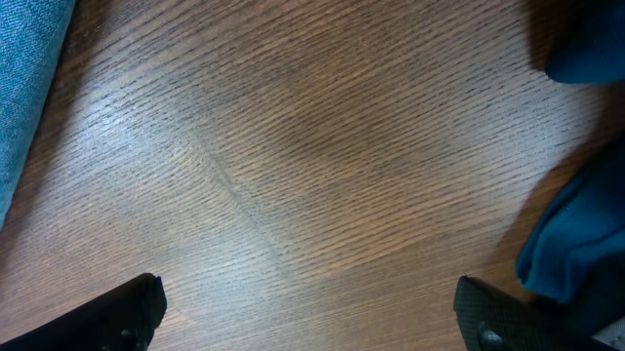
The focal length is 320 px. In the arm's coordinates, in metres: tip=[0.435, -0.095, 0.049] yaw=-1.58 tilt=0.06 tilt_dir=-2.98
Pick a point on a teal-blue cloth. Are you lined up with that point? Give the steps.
Teal-blue cloth: pixel (578, 234)
Going straight down, the gripper lands at: (308, 191)
Error right in the picture ≈ 0.118 m
Error up in the picture ≈ -0.012 m
Picture right, in the arm's axes = (cos(yaw), sin(yaw)) = (cos(-1.58), sin(-1.58)) = (-0.009, -1.000)
Picture up, in the arm's axes = (-sin(yaw), cos(yaw)) = (1.000, -0.009)
Move = error right × picture right + error up × picture up = 0.118 × (-0.009, -1.000) + (-0.012) × (1.000, -0.009) = (-0.013, -0.118) m
Target = tip + move = (0.435, -0.095) + (-0.013, -0.118) = (0.422, -0.213) m
Distance to move = √((-0.013)² + (-0.118)²) = 0.119 m
Lined up (within 0.02 m)? 0.119 ≥ 0.02, so no
